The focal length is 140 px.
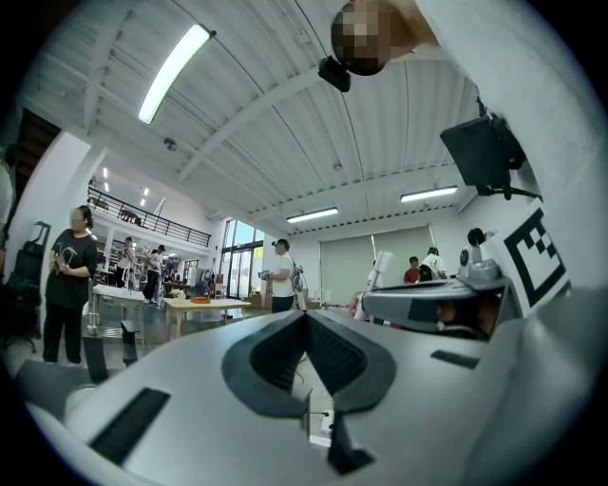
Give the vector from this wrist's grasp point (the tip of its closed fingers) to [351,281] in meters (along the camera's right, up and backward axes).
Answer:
(1.298, -1.033, -3.711)

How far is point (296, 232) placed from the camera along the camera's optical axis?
4.613m

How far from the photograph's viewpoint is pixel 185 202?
4395 mm

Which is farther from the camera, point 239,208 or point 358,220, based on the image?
point 358,220

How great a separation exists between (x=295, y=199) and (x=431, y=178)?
2.498 meters

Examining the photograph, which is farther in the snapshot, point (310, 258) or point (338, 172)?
point (310, 258)

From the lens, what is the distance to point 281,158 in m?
1.828

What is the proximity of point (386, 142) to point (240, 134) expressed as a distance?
6.060ft

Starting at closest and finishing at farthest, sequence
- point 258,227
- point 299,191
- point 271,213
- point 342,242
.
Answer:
point 299,191
point 271,213
point 258,227
point 342,242

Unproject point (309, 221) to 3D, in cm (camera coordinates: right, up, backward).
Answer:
(11.2, 58.0, -390.3)

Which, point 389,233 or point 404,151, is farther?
point 389,233

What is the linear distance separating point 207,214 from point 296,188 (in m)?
4.392

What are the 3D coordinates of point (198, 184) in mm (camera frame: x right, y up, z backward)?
(-1950, 1062, -2155)

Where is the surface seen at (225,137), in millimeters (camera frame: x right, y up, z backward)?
(-892, 1188, -1273)

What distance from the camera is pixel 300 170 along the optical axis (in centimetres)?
208.0

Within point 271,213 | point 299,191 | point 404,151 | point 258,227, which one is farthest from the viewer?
point 258,227

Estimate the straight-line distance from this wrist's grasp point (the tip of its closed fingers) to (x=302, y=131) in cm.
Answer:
191.0

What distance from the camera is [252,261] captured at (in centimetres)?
496.8

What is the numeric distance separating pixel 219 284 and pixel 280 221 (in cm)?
371.5

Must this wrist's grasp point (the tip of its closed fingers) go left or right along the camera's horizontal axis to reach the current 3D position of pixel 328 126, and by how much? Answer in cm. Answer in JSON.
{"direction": "right", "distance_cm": 25.8}

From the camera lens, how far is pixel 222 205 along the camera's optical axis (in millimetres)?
2662

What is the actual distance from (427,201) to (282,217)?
3.641 m

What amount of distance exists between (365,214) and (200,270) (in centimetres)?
641.1

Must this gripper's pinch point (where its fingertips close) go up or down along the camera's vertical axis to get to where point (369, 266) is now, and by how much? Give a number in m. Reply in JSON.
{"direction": "down", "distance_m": 0.600}

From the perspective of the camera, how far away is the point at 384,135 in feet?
4.633

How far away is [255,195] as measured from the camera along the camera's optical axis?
2470mm

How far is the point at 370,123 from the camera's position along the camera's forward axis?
50.97 inches
